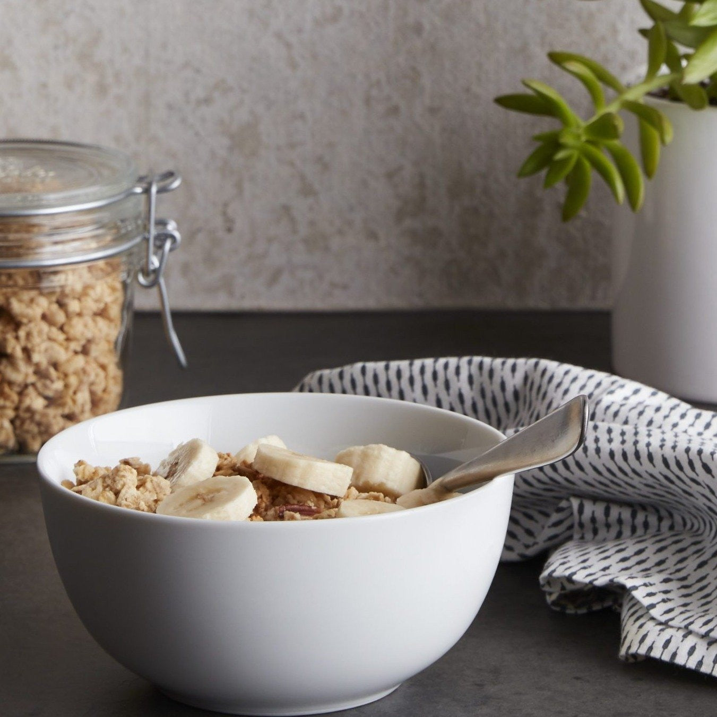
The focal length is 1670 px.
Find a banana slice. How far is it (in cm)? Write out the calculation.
Pixel: (212, 499)
Edge pixels: (157, 507), (256, 494)
Size in the image = sqrt((256 - 157)**2 + (507 - 494)**2) = 100 px
True size ~ 3.1 cm
Distance = focal length * true size / size in the image = 1670 * 3.1 / 100 = 51.8 cm
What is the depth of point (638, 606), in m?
0.570
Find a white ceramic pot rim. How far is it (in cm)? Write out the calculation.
Pixel: (256, 524)
Edge pixels: (41, 477), (510, 474)
Size in the image = sqrt((510 - 41)**2 + (477 - 474)**2) = 469 px
True size ~ 13.5 cm
Distance = focal length * true size / size in the image = 1670 * 13.5 / 469 = 48.1 cm
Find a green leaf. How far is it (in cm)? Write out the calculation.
Pixel: (590, 67)
Edge pixels: (549, 52), (624, 85)
Size in the image = sqrt((624 - 549)**2 + (85 - 52)**2) = 82 px
True size ~ 4.1 cm
Distance = focal length * true size / size in the image = 1670 * 4.1 / 82 = 83.5 cm
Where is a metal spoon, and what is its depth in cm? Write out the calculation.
Pixel: (511, 454)
Edge pixels: (399, 504), (587, 416)
Size in the image = sqrt((587 - 399)**2 + (504 - 416)**2) = 208 px
True size ~ 6.4 cm
Distance = focal length * true size / size in the image = 1670 * 6.4 / 208 = 51.4 cm
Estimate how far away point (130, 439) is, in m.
0.577
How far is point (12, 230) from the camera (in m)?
0.742
